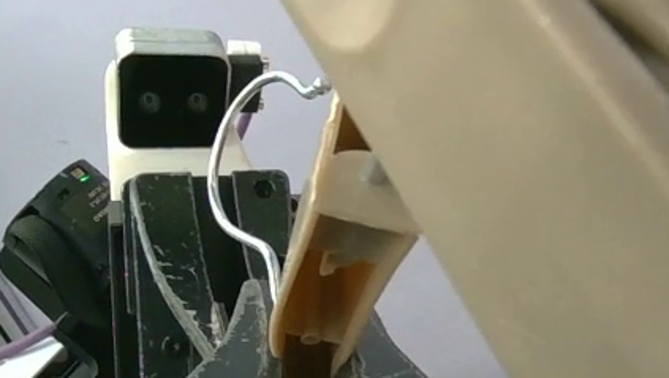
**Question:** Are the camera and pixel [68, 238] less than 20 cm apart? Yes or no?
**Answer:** no

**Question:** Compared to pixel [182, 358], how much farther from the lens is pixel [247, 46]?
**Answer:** Along the optical axis, pixel [247, 46] is offset behind pixel [182, 358] by 4.3 cm.

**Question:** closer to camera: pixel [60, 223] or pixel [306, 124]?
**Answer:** Comparing pixel [60, 223] and pixel [306, 124], the smaller distance from the camera belongs to pixel [60, 223].

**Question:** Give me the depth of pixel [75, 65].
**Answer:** The photo places pixel [75, 65] at a depth of 65.8 cm.

